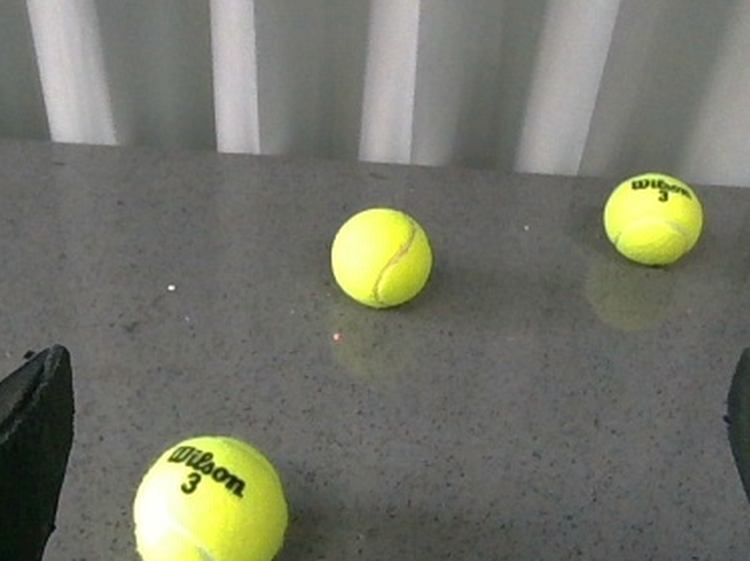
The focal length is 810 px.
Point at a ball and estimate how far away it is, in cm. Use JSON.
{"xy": [208, 501], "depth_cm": 33.8}
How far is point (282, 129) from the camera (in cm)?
72.1
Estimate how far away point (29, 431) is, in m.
0.09
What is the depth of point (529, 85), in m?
0.69
